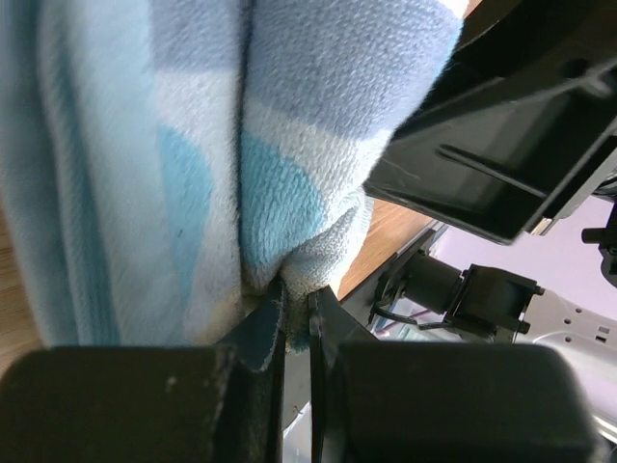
3D distance between point x=417, y=14 and point x=556, y=272: 74 cm
front-most of point x=125, y=219, point x=473, y=94: point x=125, y=219
point x=417, y=14 depth: 9 cm
